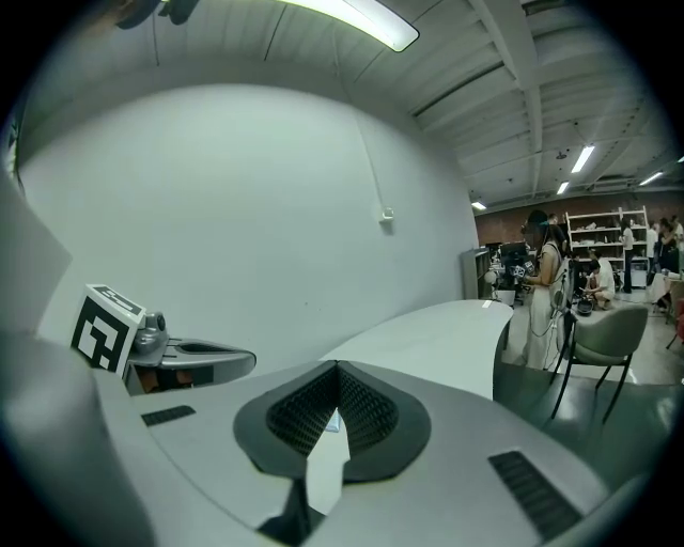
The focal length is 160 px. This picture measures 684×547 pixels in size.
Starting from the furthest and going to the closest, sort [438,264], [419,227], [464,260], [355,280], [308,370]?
[464,260] → [438,264] → [419,227] → [355,280] → [308,370]

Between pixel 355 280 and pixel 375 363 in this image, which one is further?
pixel 355 280

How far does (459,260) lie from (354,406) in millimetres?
1781

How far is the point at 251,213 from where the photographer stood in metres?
0.532

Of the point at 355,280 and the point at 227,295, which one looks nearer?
the point at 227,295

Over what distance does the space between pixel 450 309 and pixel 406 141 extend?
134.2 cm

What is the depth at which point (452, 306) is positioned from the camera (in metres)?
0.859

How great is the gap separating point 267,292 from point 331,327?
310 mm

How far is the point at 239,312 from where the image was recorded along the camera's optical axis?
51.4 cm

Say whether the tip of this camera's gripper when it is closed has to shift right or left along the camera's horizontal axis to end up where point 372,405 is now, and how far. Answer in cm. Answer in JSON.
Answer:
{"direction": "right", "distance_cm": 2.4}

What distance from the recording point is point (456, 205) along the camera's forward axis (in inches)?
56.86

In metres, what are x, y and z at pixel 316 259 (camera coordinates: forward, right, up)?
(0.662, -0.093, 0.090)

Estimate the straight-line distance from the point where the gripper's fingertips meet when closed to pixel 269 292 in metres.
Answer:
0.526

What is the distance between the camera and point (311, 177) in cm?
64.7

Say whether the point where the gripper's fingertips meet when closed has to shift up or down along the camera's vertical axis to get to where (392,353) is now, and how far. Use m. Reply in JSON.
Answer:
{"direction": "down", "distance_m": 0.211}

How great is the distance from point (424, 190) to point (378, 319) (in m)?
1.077

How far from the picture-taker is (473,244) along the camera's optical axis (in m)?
1.688

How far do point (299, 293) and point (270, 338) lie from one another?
0.205 m

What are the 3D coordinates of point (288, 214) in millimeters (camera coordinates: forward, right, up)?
(600, -204, 266)

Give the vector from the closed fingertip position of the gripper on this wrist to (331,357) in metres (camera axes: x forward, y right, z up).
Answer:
(0.485, -0.022, -0.244)

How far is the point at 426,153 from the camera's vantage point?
119.3 cm

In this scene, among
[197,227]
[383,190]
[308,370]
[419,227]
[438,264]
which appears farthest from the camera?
[438,264]

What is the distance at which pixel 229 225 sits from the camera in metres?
0.493

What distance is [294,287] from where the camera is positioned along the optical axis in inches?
24.25

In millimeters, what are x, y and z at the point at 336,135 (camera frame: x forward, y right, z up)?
(711, -18, 802)

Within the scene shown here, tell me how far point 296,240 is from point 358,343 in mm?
498

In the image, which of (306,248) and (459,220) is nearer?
(306,248)
